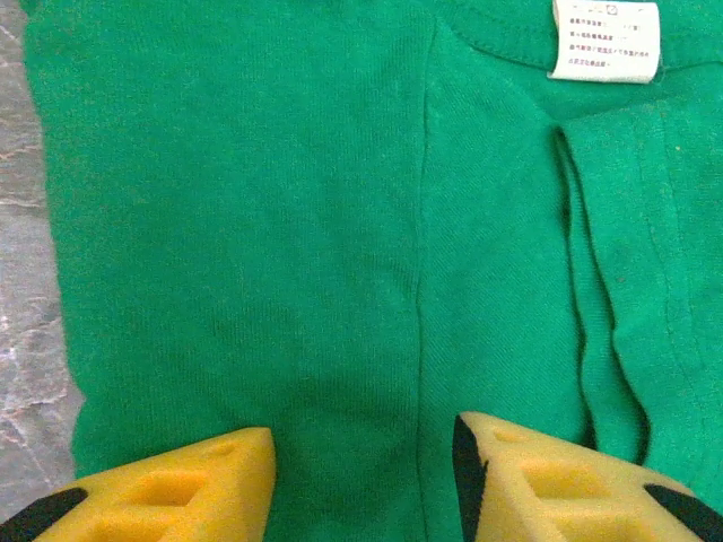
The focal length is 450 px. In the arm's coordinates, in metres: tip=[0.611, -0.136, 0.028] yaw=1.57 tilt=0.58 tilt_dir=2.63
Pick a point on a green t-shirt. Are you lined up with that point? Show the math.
Green t-shirt: pixel (345, 230)
Spot straight below the gripper: (357, 431)
Error right in the picture ≈ -0.002 m
Error up in the picture ≈ 0.044 m
Picture right, in the arm's axes = (cos(yaw), sin(yaw)) = (cos(1.57), sin(1.57)) = (0.001, 1.000)
Picture up, in the arm's axes = (-sin(yaw), cos(yaw)) = (-1.000, 0.001)
Move = error right · picture right + error up · picture up = -0.002 · (0.001, 1.000) + 0.044 · (-1.000, 0.001) = (-0.044, -0.002) m
Goal = tip + move = (0.611, -0.136) + (-0.044, -0.002) = (0.567, -0.138) m
Distance to move = √((-0.044)² + (-0.002)²) = 0.044 m
Lined up (within 0.02 m)? 0.044 ≥ 0.02, so no
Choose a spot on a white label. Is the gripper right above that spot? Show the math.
White label: pixel (608, 38)
Spot straight below the gripper: (357, 431)
Error right in the picture ≈ 0.070 m
Error up in the picture ≈ 0.096 m
Picture right, in the arm's axes = (cos(yaw), sin(yaw)) = (cos(1.57), sin(1.57)) = (0.001, 1.000)
Picture up, in the arm's axes = (-sin(yaw), cos(yaw)) = (-1.000, 0.001)
Move = error right · picture right + error up · picture up = 0.070 · (0.001, 1.000) + 0.096 · (-1.000, 0.001) = (-0.096, 0.070) m
Goal = tip + move = (0.611, -0.136) + (-0.096, 0.070) = (0.515, -0.066) m
Distance to move = √((-0.096)² + 0.070²) = 0.119 m
Lined up (within 0.02 m)? 0.119 ≥ 0.02, so no
